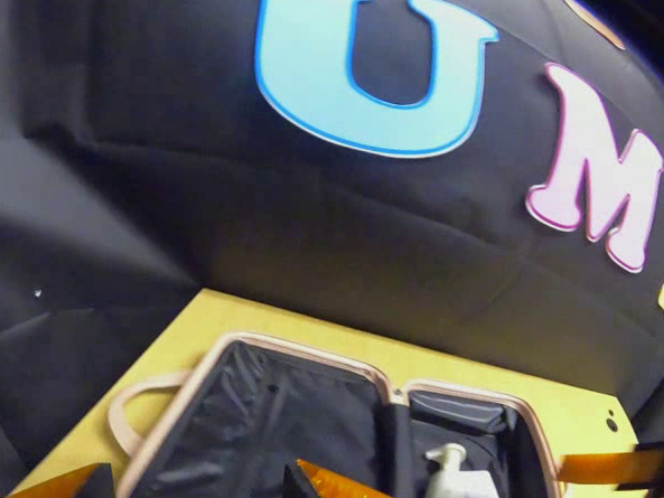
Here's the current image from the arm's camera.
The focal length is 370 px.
Give me the depth of the handle located at (139, 406).
12.3 inches.
Estimate depth: pixel (149, 263).
21.0 inches.
What is the distance between the camera and pixel (18, 362)?
15.3 inches.
